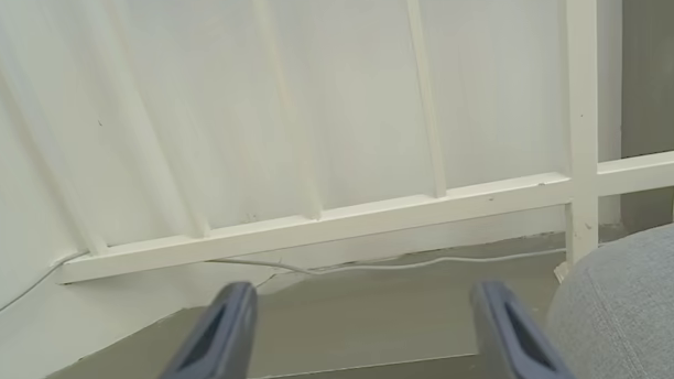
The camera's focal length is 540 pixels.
How far is point (502, 101) located from point (283, 80) (inches)? Digits only.
=> 16.8
Give me the range from the camera to point (502, 101). I need it in inches. Digits only.
=> 38.4
Please report the distance between the lens and point (583, 55). I need it in inches. Digits only.
=> 27.6
